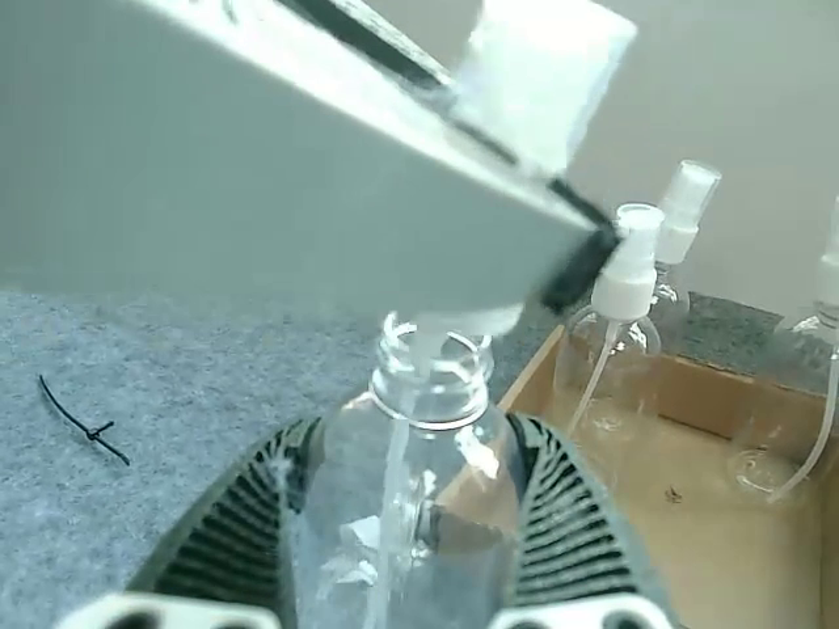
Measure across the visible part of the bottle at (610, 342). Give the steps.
Real span ≈ 4.0 cm
Opposite edges: (562, 336), (660, 350)
Span in pixels = √((660 - 562)² + (350 - 336)²) = 99 px
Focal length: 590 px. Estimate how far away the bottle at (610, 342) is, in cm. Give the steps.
Distance from the camera = focal length · real span / span in pixels = 590 · 4.0 / 99 = 23.8 cm
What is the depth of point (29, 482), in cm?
28.2
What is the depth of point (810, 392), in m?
0.27
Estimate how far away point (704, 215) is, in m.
0.42
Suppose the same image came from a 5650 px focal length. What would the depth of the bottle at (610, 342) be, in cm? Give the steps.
Distance from the camera = focal length · real span / span in pixels = 5650 · 4.0 / 99 = 228.3 cm
